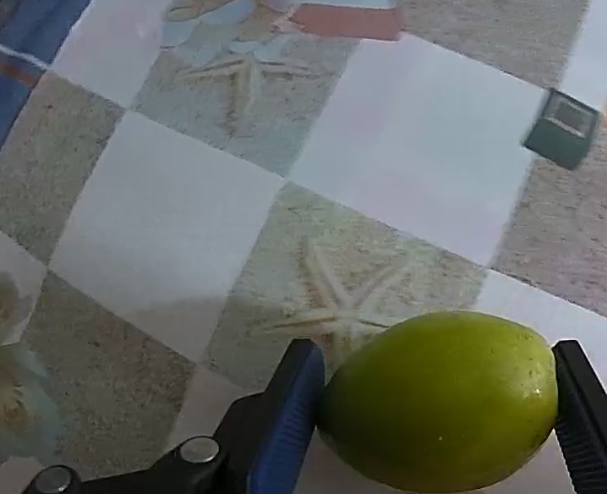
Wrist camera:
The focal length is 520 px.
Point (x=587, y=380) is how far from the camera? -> 3.4 inches
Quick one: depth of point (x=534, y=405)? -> 3.4 inches
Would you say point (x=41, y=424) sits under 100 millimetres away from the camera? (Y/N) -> N
